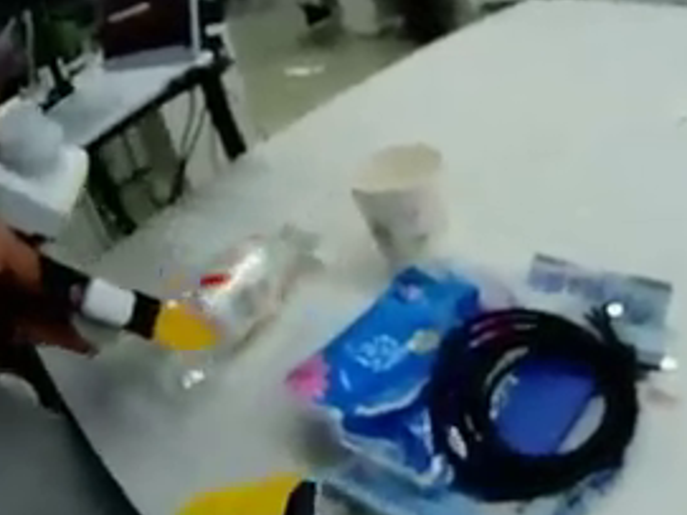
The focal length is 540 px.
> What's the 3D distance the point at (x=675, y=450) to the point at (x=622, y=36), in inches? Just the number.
29.8
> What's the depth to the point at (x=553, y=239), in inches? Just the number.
15.3
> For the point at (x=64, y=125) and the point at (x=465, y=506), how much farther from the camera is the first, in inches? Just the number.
14.7
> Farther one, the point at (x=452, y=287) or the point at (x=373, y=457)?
point at (x=452, y=287)
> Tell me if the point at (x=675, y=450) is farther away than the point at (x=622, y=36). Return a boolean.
false
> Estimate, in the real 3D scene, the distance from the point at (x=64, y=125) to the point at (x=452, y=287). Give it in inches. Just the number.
22.0
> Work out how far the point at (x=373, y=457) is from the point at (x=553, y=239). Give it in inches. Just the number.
9.2
